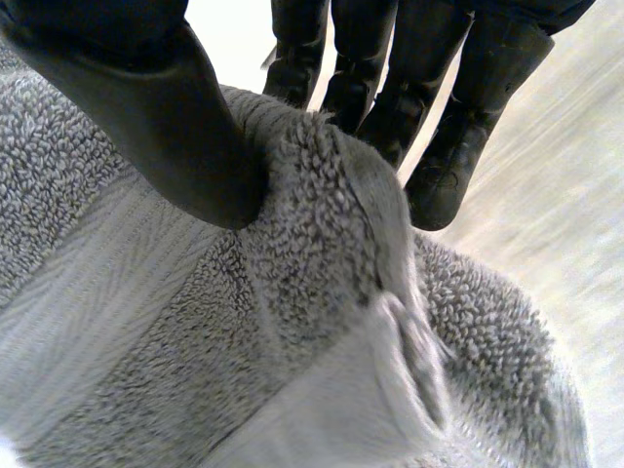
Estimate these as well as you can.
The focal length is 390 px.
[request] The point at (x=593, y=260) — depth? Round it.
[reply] 52 cm
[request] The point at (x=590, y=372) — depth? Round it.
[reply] 51 cm
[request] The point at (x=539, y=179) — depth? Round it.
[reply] 56 cm
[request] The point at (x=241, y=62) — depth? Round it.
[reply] 90 cm
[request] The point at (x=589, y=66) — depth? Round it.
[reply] 53 cm
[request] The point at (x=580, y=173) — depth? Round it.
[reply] 53 cm
